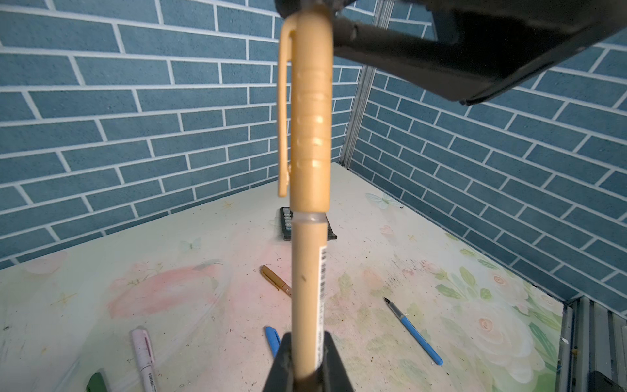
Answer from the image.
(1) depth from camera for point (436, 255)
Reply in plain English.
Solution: From where the picture was taken, point (436, 255) is about 54.8 centimeters away.
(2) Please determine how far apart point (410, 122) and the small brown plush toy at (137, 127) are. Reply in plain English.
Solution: I can't spot any small brown plush toy.
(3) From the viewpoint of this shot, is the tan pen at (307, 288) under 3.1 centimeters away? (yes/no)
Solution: No.
